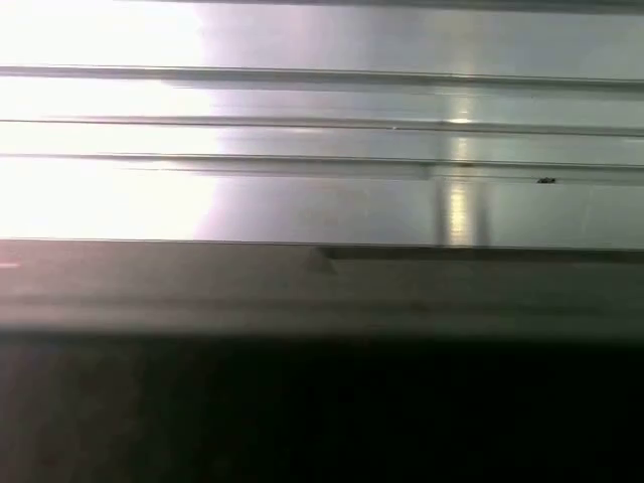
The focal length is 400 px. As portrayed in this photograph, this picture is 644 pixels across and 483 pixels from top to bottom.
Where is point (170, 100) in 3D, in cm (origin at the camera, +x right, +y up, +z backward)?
(-6.9, 6.8, -18.4)

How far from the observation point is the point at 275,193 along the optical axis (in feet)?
0.64

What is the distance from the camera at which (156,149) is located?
0.18 meters

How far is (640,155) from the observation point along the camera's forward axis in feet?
0.62

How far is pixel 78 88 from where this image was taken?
183 mm

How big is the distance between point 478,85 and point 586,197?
7.7 cm

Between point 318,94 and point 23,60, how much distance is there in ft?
0.45

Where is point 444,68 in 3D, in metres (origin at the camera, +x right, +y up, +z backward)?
(0.058, 0.083, -0.185)

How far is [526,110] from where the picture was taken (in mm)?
187

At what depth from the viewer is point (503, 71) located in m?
0.19

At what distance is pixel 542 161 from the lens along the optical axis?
7.42 inches

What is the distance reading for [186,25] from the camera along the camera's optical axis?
0.18 m

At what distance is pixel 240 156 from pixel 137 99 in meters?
0.06

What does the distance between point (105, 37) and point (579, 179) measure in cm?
23.4

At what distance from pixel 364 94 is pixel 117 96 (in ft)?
0.38

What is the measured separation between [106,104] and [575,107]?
220mm

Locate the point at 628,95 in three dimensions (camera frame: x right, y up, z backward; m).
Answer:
(0.146, 0.071, -0.187)

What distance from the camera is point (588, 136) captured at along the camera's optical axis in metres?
0.19
